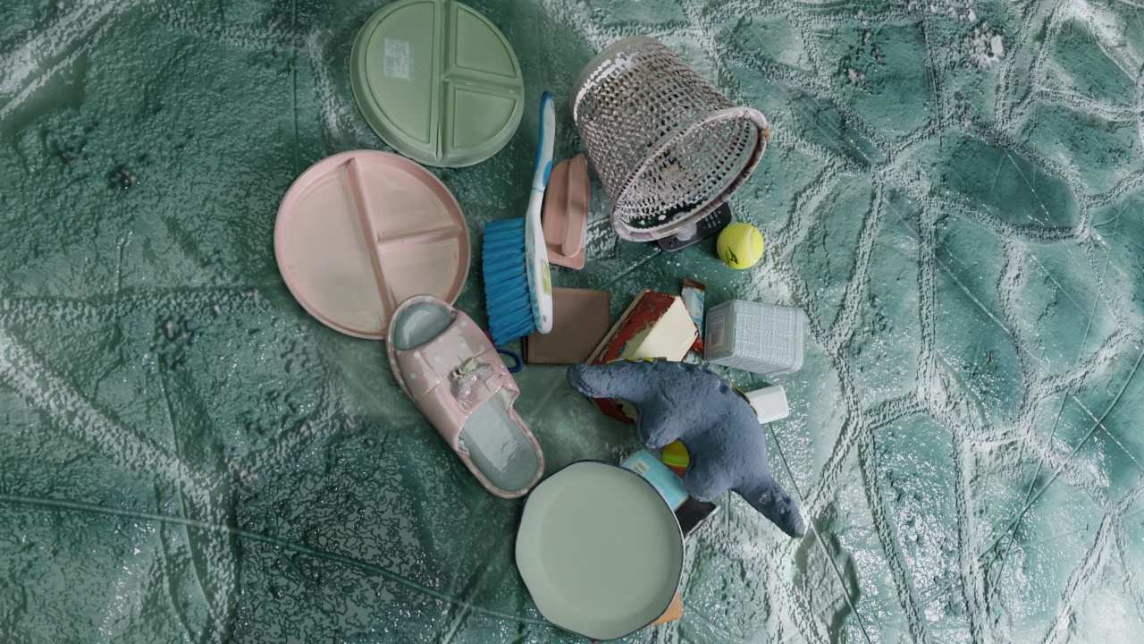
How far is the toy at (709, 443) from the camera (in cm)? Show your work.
Edges: (612, 361), (801, 536)
Actual span ≈ 30.8 cm
Apparent span = √((801 - 612)² + (536 - 361)²) = 258 px
Focal length ≈ 820 px
Depth = focal length · actual span / apparent span = 820 · 30.8 / 258 = 97.9 cm
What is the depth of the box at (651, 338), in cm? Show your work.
Edges: (686, 305), (594, 402)
Actual span ≈ 17.1 cm
Apparent span = √((686 - 594)² + (402 - 305)²) = 134 px
Depth = focal length · actual span / apparent span = 820 · 17.1 / 134 = 104.6 cm
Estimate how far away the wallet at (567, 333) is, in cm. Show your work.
Edges: (523, 338), (603, 338)
Actual span ≈ 10.3 cm
Apparent span = 603 - 523 = 80 px
Depth = focal length · actual span / apparent span = 820 · 10.3 / 80 = 105.6 cm
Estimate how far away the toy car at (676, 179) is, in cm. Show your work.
Edges: (673, 151), (673, 205)
Actual span ≈ 7.7 cm
Apparent span = 205 - 151 = 54 px
Depth = focal length · actual span / apparent span = 820 · 7.7 / 54 = 116.9 cm
